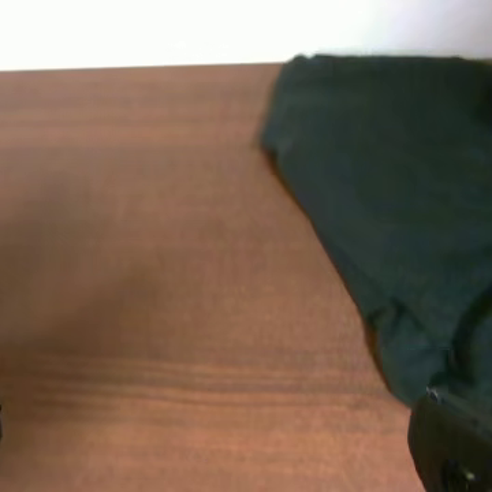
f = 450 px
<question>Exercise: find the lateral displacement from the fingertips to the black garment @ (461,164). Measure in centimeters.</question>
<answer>Something like 24.0 centimeters right.</answer>
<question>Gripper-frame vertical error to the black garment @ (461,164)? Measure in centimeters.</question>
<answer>It's 3.3 centimeters down in the gripper's frame.</answer>
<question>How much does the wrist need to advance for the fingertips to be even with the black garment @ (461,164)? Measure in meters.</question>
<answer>Around 0.339 meters forward.</answer>
